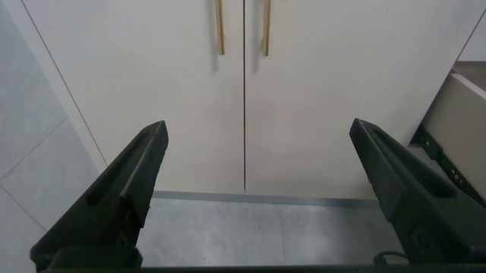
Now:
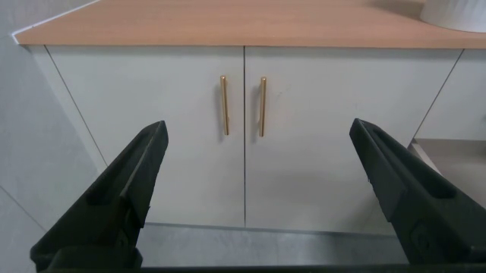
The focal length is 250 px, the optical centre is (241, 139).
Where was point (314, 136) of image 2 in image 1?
[330, 59]
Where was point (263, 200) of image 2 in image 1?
[267, 156]
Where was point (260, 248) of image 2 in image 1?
[263, 220]
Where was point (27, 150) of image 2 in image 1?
out of view
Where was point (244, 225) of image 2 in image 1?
[245, 192]
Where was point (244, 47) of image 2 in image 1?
out of view
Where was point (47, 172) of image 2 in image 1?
out of view
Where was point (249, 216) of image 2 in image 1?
[250, 179]
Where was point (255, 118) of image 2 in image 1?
[257, 33]
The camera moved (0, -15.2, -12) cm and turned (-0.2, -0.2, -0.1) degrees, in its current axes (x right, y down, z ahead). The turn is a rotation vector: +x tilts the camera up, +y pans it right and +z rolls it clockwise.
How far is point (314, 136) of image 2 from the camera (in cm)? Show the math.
Same point in image 1: (330, 59)
Lens distortion: small
Without the rotation = (330, 59) rotated by (0.2, 0.2, 0.1) degrees = (331, 58)
Shift in y = 58 - 136 = -78 px
Pixels from centre = 58 - 139 = -81 px
Depth = (focal length * move down - pixels from centre * move ahead) / shift = (250 * (-15.2) - (-81) * (-12)) / (-78) = (-3800 - 972) / (-78) = -4772 / (-78) = 61.2 cm
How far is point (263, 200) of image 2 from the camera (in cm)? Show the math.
Same point in image 1: (267, 156)
Lens distortion: small
Without the rotation = (267, 156) rotated by (0.2, 0.2, 0.1) degrees = (268, 155)
Shift in y = 155 - 200 = -45 px
Pixels from centre = 155 - 139 = 16 px
Depth = (focal length * move down - pixels from centre * move ahead) / shift = (250 * (-15.2) - 16 * (-12)) / (-45) = (-3800 - (-192)) / (-45) = -3608 / (-45) = 80.2 cm
